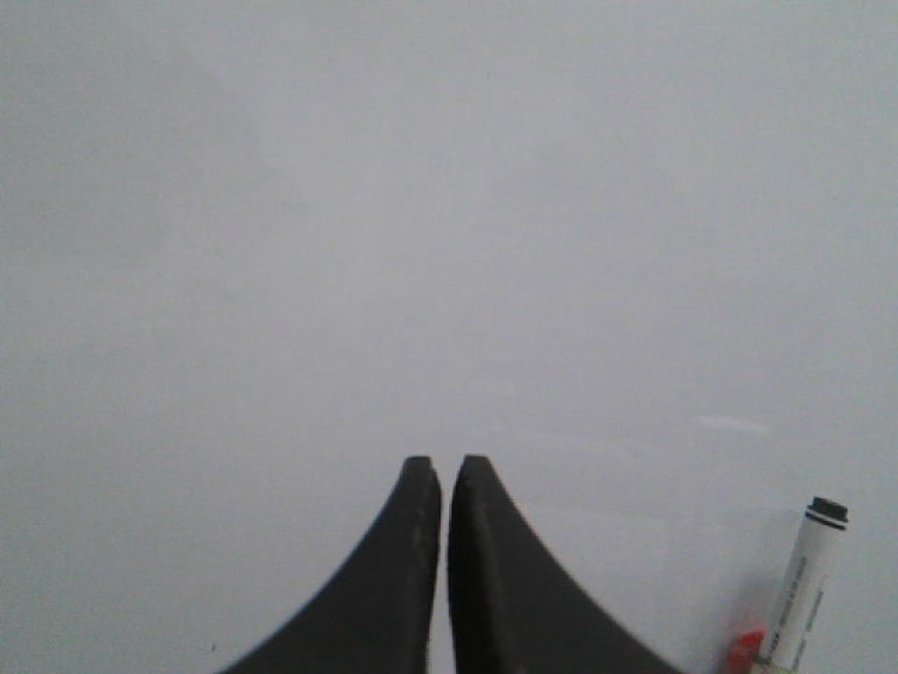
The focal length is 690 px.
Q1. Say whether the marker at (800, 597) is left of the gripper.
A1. no

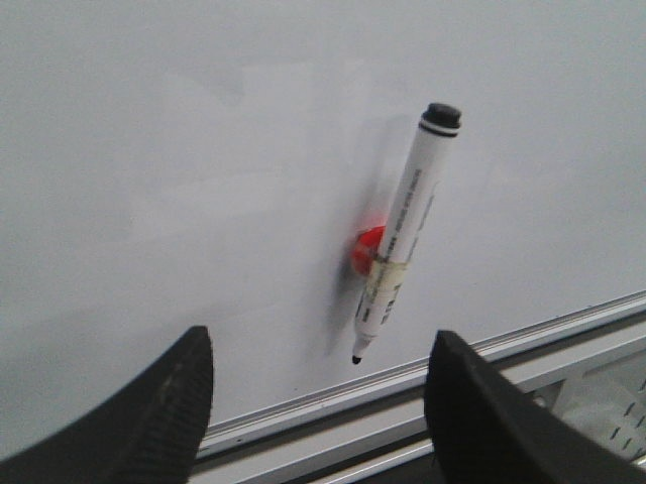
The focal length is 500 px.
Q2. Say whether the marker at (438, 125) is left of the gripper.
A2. no

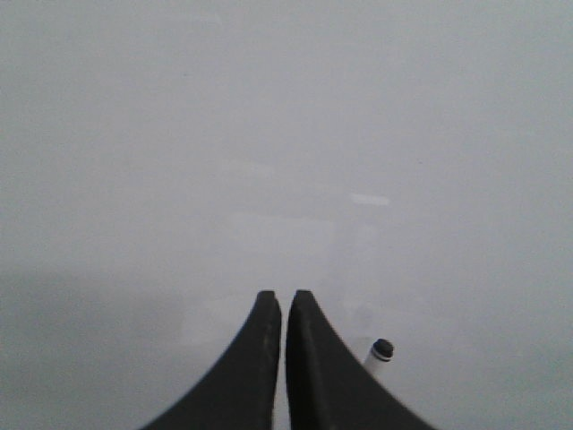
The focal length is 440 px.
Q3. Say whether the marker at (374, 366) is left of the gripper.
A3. no

